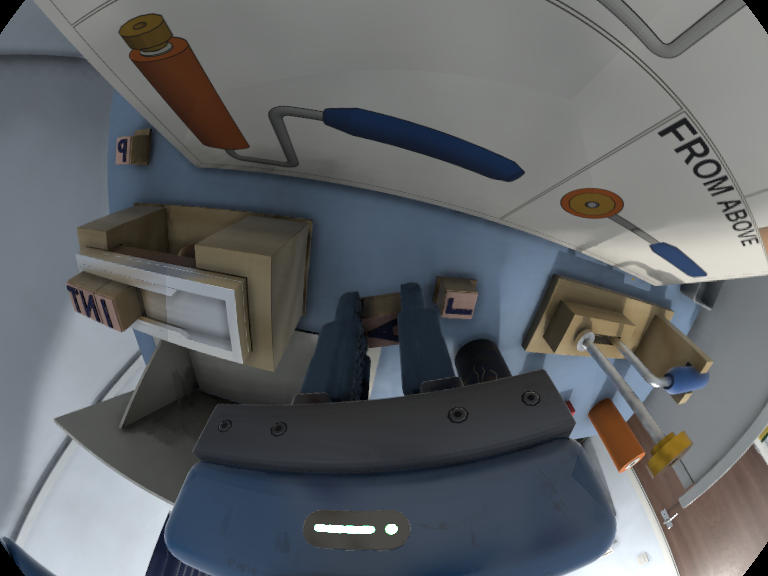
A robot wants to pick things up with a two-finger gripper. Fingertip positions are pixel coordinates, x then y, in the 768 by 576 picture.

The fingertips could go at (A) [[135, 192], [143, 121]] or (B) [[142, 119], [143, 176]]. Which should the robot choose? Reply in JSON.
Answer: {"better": "B", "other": "blocked"}

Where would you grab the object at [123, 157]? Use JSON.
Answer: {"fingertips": [[127, 130], [154, 168]]}

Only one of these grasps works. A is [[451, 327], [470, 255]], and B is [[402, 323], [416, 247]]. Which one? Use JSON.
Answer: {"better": "A", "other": "misses"}

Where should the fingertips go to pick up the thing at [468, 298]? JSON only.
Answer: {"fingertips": [[446, 329], [468, 251]]}

